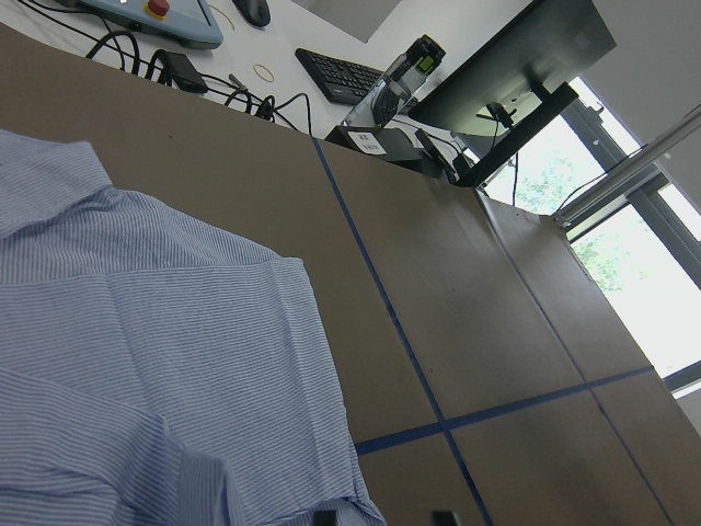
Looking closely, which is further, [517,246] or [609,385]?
[517,246]

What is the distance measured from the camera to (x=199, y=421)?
1.082 feet

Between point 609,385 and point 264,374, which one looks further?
point 609,385

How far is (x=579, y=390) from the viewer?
75.3cm

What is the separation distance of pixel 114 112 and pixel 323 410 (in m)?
0.319

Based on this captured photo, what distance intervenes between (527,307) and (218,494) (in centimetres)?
63.9

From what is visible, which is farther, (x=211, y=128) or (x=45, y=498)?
(x=211, y=128)

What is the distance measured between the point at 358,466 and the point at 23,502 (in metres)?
0.230

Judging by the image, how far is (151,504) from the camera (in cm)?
28.0

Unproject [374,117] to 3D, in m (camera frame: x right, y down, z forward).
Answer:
(0.043, -0.281, 0.965)

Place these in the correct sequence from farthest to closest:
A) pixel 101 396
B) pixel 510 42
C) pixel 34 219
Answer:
pixel 510 42, pixel 34 219, pixel 101 396

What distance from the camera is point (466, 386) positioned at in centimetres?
56.2

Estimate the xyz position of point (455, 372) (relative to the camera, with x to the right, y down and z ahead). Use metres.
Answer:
(0.115, 0.117, 0.564)

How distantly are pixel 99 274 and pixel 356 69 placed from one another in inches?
39.97

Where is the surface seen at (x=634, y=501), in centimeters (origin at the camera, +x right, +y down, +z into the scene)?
(36.9, 30.6, 65.9)

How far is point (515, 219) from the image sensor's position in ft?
3.437

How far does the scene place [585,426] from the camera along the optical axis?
0.693m

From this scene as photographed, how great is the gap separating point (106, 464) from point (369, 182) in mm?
508

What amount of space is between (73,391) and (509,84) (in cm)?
90.3

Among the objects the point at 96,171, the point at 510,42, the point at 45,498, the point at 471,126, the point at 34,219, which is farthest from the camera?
the point at 471,126

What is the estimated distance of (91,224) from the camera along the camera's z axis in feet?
1.207

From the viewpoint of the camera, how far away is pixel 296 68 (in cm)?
103.8

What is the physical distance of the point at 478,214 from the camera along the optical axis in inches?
36.32
